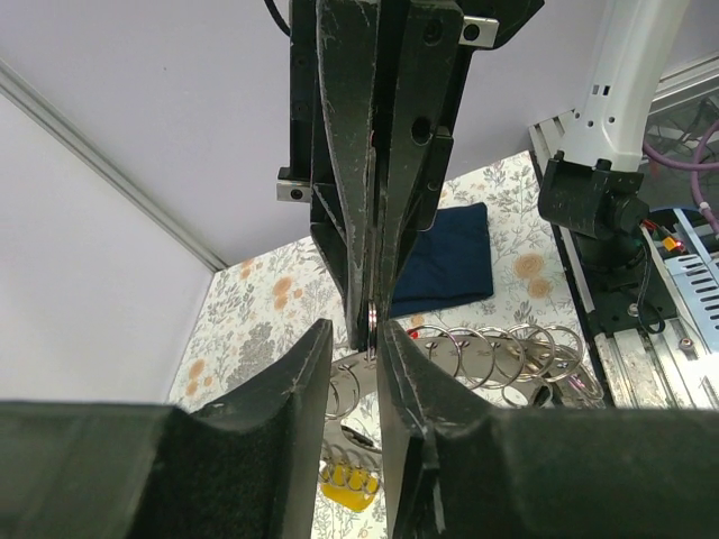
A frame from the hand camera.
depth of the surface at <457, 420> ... 7.0 centimetres.
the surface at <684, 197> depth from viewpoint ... 50.7 centimetres.
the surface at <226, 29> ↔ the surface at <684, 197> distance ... 66.0 centimetres.
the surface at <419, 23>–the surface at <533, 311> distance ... 43.6 centimetres.
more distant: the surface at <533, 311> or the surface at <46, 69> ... The surface at <46, 69>.
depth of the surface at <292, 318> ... 74.9 centimetres.
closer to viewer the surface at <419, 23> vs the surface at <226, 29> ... The surface at <419, 23>.
